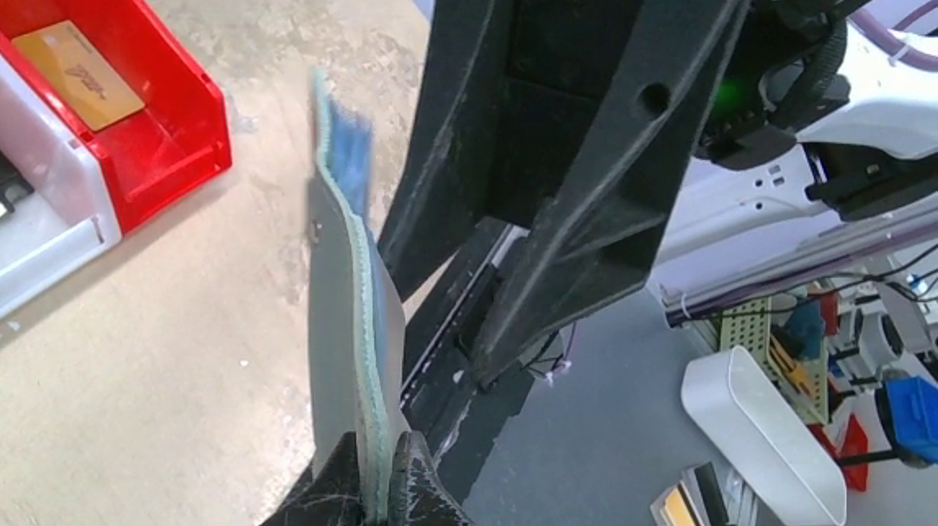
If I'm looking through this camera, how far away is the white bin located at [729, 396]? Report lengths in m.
0.861 m.
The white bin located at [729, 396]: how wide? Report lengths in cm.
11.4 cm.
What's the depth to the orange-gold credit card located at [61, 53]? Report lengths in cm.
49.7 cm.
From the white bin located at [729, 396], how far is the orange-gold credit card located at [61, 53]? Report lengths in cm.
84.8 cm.
